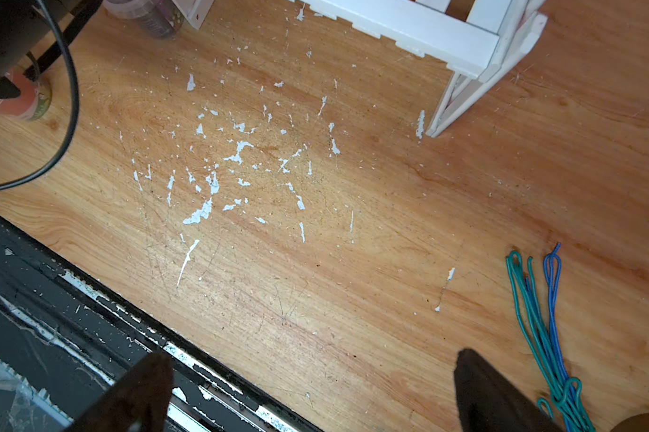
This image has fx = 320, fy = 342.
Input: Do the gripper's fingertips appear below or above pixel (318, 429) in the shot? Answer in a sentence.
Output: The gripper's fingertips appear above pixel (318, 429) in the shot.
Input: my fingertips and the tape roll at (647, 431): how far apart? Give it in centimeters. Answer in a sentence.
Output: The gap between the jaw tips and the tape roll at (647, 431) is about 34.9 cm.
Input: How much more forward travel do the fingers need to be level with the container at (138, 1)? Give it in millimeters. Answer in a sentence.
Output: The gripper's remaining advance to be level with the container at (138, 1) is 290 mm.
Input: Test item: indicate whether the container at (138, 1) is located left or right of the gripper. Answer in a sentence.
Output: Aligning the TCP with the container at (138, 1) requires a shift to the left.
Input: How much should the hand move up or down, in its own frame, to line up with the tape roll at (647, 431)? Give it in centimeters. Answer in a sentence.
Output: In the gripper's own frame, the vertical correction needed to align with the tape roll at (647, 431) is 19.5 cm down.
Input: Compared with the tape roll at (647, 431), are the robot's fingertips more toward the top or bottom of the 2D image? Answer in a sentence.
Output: The robot's fingertips are closer to the top edge than the tape roll at (647, 431).
